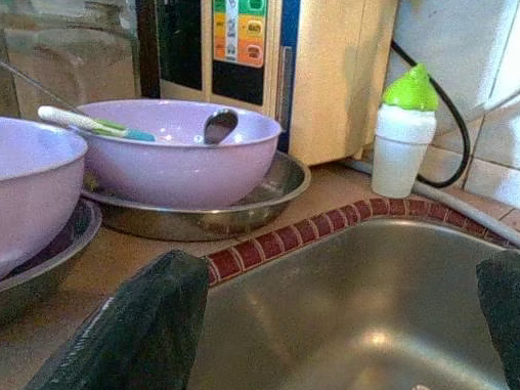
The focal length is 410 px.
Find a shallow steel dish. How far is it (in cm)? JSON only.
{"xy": [288, 176], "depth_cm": 33.5}
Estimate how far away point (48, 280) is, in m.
0.174
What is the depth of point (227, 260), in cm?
25.9
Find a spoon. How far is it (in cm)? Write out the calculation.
Pixel: (222, 122)
Opposite edges: (209, 117), (228, 136)
Size in the image = √((228 − 209)² + (136 − 117)²) = 27 px
Physical size ≈ 2.1 cm
Depth = focal length × physical size / size in the image = 410 × 2.1 / 27 = 31.9 cm
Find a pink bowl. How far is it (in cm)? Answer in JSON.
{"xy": [174, 171], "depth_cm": 24.2}
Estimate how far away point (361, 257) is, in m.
0.367
